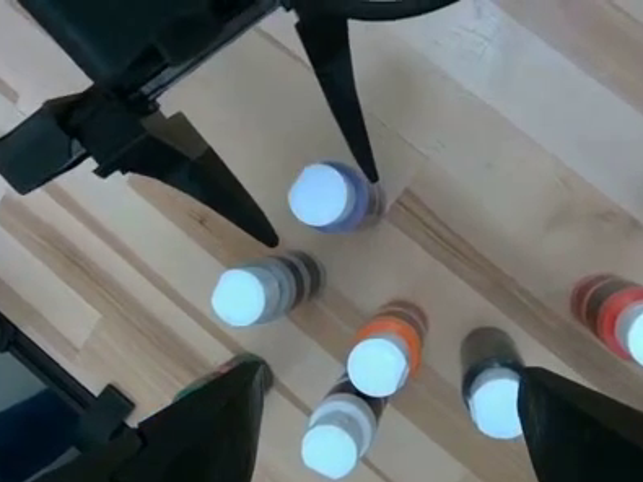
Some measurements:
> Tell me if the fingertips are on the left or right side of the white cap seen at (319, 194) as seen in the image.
right
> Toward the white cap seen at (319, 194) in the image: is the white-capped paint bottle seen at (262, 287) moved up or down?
up
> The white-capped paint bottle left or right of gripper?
left
